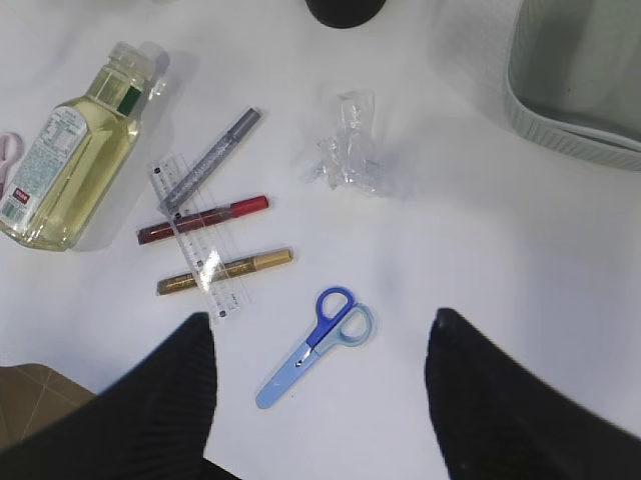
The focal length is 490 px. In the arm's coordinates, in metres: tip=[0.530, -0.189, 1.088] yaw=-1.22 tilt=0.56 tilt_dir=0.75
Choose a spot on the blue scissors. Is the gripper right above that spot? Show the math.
Blue scissors: at (315, 345)
Going straight down, the gripper lands at: (395, 280)
Offset right in the image ≈ -0.067 m
Offset up in the image ≈ -0.055 m
Image right, in the arm's axes = (cos(yaw), sin(yaw)) = (cos(-1.22), sin(-1.22)) = (0.344, -0.939)
Image up, in the arm's axes = (-sin(yaw), cos(yaw)) = (0.939, 0.344)
Move = offset right * image right + offset up * image up = -0.067 * (0.344, -0.939) + (-0.055) * (0.939, 0.344) = (-0.075, 0.044) m
New position = tip + move = (0.530, -0.189) + (-0.075, 0.044) = (0.455, -0.145) m
Length of the move = sqrt((-0.075)^2 + 0.044^2) = 0.087 m
Lined up (within 0.02 m)? 0.087 >= 0.02, so no
